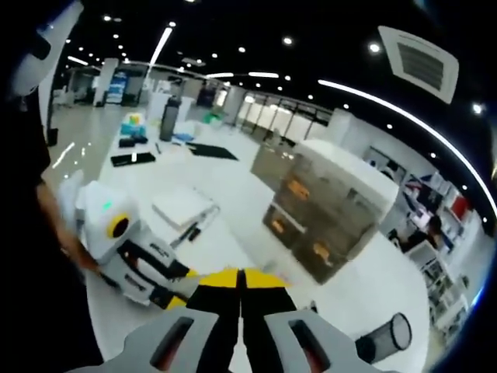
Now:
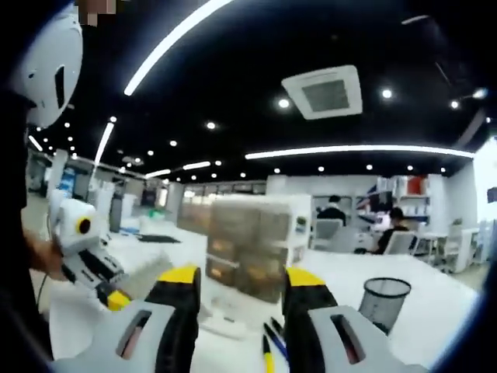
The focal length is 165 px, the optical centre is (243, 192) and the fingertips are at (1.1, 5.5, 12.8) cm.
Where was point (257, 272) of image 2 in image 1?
[323, 250]
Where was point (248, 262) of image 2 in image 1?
[317, 233]
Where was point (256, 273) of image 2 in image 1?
[322, 250]
